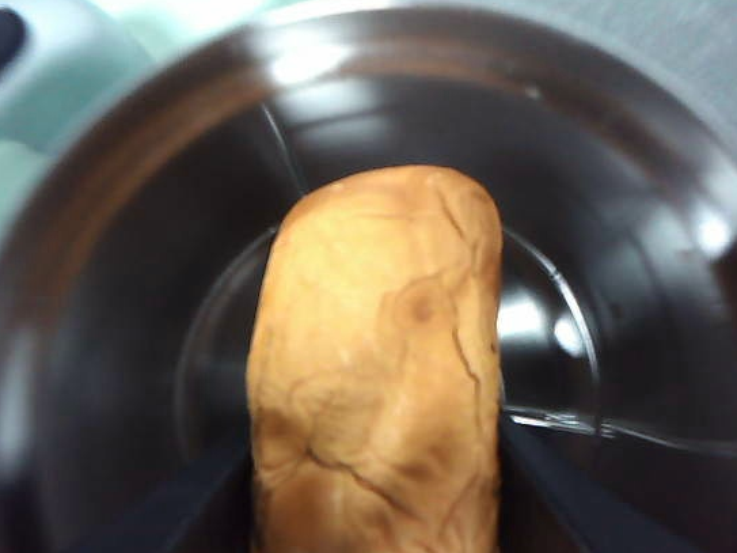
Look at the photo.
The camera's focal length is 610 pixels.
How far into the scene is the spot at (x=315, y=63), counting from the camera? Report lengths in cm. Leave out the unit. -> 12.3
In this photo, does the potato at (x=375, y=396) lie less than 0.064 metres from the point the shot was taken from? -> No.
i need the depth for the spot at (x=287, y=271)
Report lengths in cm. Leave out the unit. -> 10.6
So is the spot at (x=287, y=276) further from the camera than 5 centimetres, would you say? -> Yes.
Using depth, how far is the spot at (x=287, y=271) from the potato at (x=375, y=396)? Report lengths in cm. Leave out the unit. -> 2.7
